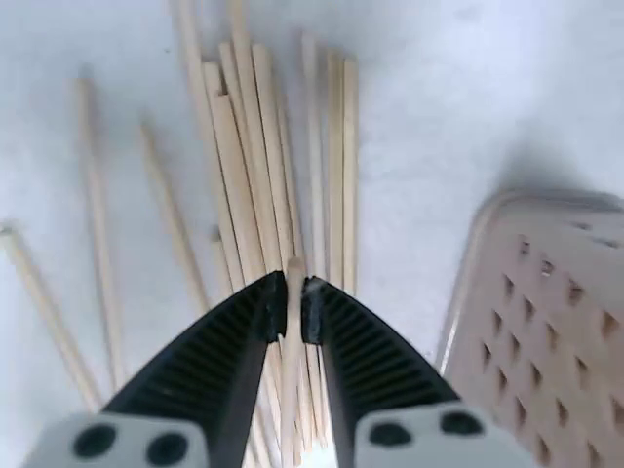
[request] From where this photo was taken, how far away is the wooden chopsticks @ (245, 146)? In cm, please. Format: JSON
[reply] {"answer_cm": 17.1}
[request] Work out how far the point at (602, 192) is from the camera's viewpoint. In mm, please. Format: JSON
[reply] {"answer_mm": 187}
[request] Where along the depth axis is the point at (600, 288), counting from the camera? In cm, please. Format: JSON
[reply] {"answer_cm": 11.9}
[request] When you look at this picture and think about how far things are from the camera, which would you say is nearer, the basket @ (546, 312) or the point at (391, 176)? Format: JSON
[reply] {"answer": "basket @ (546, 312)"}
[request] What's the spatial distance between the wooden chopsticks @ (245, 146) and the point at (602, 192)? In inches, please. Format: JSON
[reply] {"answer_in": 5.9}
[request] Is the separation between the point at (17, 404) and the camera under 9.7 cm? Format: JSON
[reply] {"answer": false}
